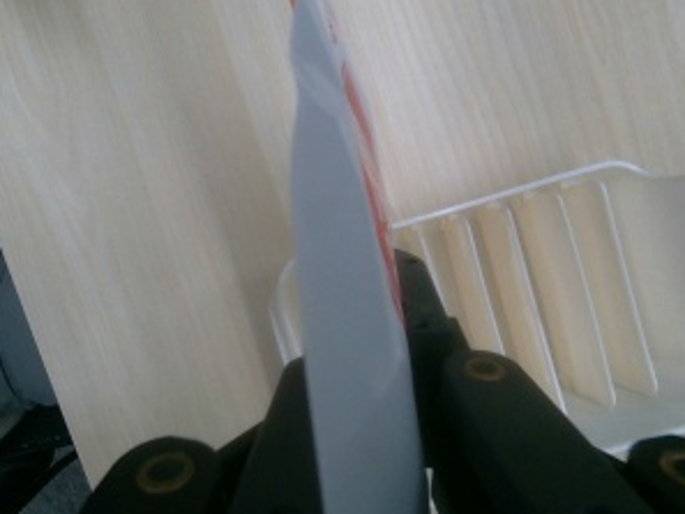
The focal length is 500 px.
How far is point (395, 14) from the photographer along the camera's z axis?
33.6 centimetres

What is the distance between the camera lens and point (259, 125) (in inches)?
13.26

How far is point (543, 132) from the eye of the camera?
1.129ft

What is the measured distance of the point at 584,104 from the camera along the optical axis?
344mm

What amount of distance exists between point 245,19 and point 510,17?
179mm

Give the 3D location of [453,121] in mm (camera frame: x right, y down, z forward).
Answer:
(75, -92, 341)

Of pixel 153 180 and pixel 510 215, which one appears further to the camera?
pixel 153 180

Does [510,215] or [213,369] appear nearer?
[510,215]

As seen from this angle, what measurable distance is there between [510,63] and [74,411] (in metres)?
0.383

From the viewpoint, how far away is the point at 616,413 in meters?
0.283

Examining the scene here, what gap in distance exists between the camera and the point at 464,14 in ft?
1.108

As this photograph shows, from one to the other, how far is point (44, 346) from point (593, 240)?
1.184ft

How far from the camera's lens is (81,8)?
1.077 ft

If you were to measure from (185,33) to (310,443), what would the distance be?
1.101 ft

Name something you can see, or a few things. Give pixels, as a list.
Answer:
- pouch [349,277]

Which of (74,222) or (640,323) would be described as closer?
(640,323)

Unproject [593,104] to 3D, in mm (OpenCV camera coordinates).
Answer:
(172, -104, 344)

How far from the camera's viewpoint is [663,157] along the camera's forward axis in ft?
1.143
